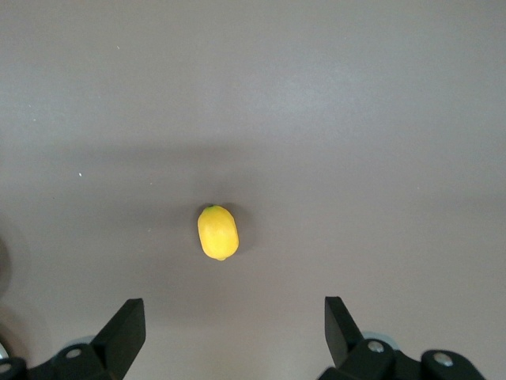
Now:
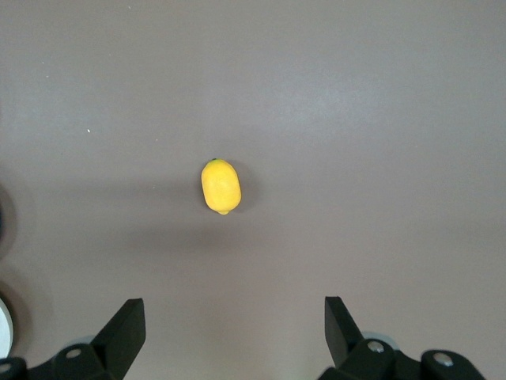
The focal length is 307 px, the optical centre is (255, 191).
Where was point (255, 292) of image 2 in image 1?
[255, 330]
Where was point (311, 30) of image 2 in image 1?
[310, 70]
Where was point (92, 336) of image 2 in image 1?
on the gripper
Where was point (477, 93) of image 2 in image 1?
[483, 134]
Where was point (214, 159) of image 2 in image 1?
[211, 206]
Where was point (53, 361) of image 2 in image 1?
on the gripper
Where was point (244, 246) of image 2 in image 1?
[243, 287]
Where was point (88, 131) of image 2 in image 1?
[80, 174]
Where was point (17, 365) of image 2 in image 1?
on the gripper
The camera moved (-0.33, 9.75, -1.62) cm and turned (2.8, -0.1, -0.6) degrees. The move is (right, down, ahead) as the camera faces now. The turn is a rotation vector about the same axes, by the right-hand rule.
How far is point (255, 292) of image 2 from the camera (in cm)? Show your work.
In image 1: (255, 330)
Lens distortion: small
Without the rotation = (255, 330) rotated by (-2.8, 0.1, 0.6) degrees = (254, 348)
Parallax in y = 348 - 292 = 56 px
Pixels from centre = 348 - 191 = 157 px
Depth = (focal length × move down - pixels from centre × move ahead) / parallax = (307 × 9.75 - 157 × (-1.62)) / 56 = (2993.25 - (-254.34)) / 56 = 3247.59 / 56 = 58.0 cm
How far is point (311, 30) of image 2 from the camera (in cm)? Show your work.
In image 1: (310, 70)
Lens distortion: small
Without the rotation = (310, 70) rotated by (-2.8, 0.1, 0.6) degrees = (311, 88)
Parallax in y = 88 - 30 = 58 px
Pixels from centre = 88 - 191 = -103 px
Depth = (focal length × move down - pixels from centre × move ahead) / parallax = (307 × 9.75 - (-103) × (-1.62)) / 58 = (2993.25 - 166.86) / 58 = 2826.39 / 58 = 48.7 cm
